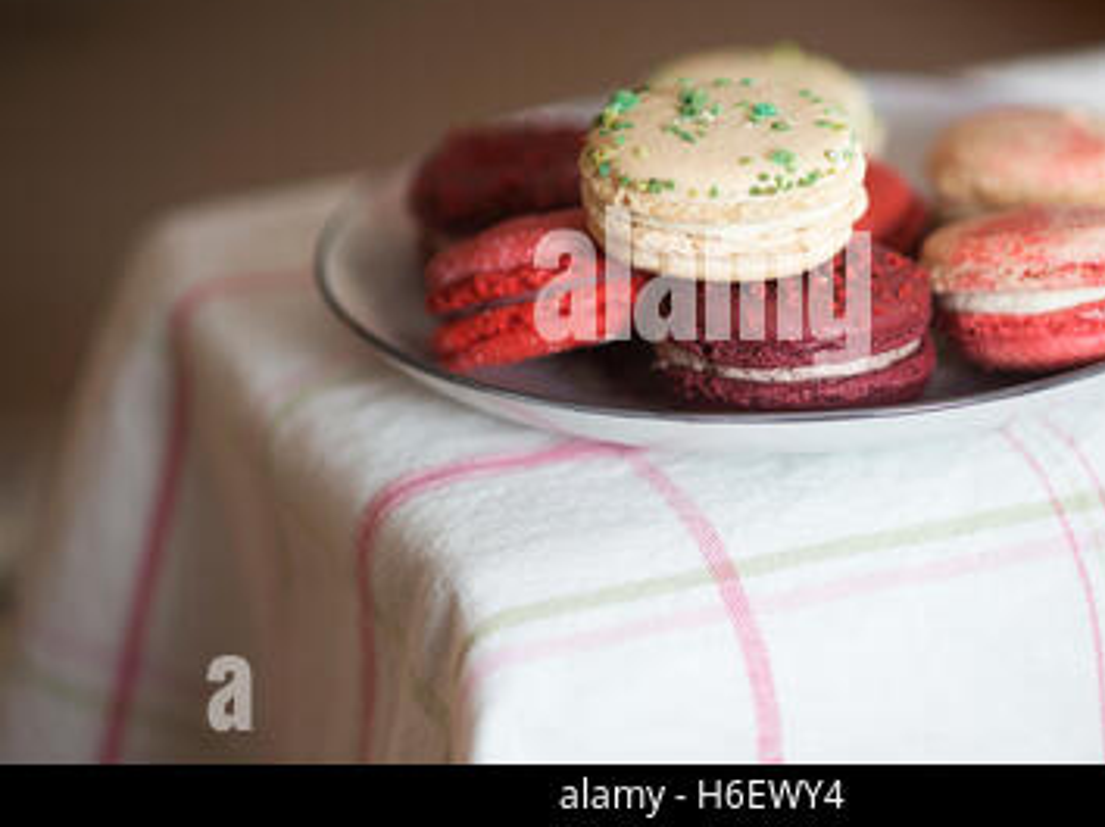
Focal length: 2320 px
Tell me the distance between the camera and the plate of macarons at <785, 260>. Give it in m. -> about 0.397 meters
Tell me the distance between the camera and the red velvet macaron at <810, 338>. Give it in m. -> about 0.393 meters
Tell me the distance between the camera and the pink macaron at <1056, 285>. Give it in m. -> about 0.409 meters
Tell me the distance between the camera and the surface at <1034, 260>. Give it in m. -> about 0.411 meters
